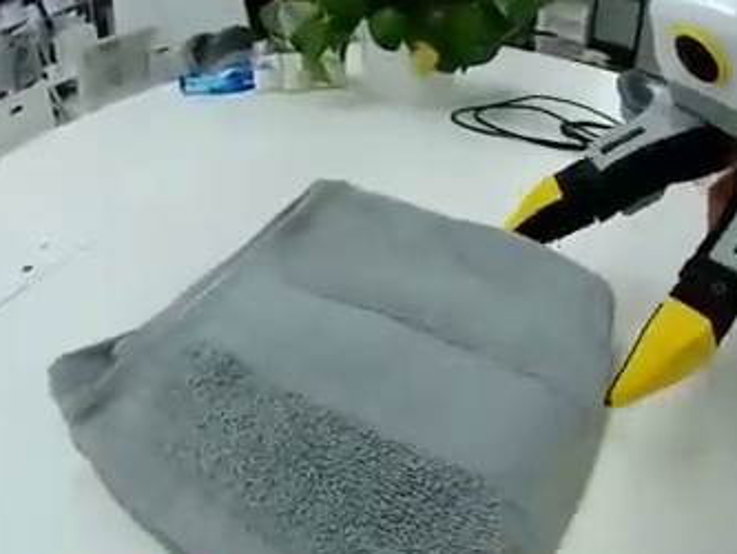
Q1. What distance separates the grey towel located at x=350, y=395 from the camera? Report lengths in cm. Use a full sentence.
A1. Looking through the camera, the grey towel located at x=350, y=395 is about 14.4cm away.

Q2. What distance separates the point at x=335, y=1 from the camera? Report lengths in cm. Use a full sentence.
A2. Looking through the camera, the point at x=335, y=1 is about 52.2cm away.

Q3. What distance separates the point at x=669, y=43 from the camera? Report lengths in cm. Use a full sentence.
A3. Looking through the camera, the point at x=669, y=43 is about 15.2cm away.

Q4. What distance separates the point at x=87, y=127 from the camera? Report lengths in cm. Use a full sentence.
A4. Looking through the camera, the point at x=87, y=127 is about 69.5cm away.

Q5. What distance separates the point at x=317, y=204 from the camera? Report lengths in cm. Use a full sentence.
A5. Looking through the camera, the point at x=317, y=204 is about 23.8cm away.

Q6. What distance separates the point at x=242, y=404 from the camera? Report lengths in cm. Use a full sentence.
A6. Looking through the camera, the point at x=242, y=404 is about 14.4cm away.

